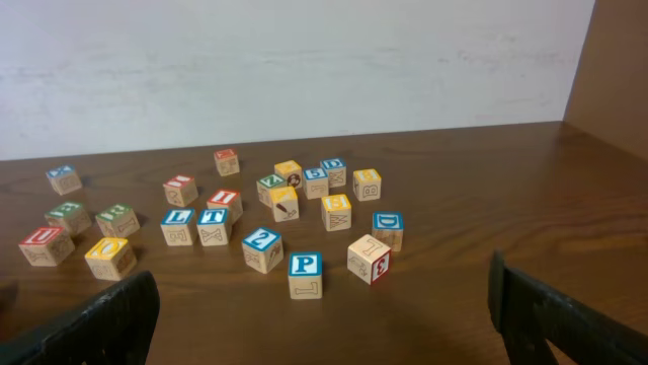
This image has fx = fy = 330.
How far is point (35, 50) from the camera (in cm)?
50.7
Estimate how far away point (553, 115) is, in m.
0.658
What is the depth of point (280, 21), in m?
0.525
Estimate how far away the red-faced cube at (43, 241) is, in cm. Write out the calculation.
Actual span ≈ 4.1 cm
Opposite edges: (35, 231), (59, 261)
Apparent span = √((59 - 35)² + (261 - 231)²) = 38 px
Distance = focal length × actual span / apparent span = 330 × 4.1 / 38 = 35.6 cm
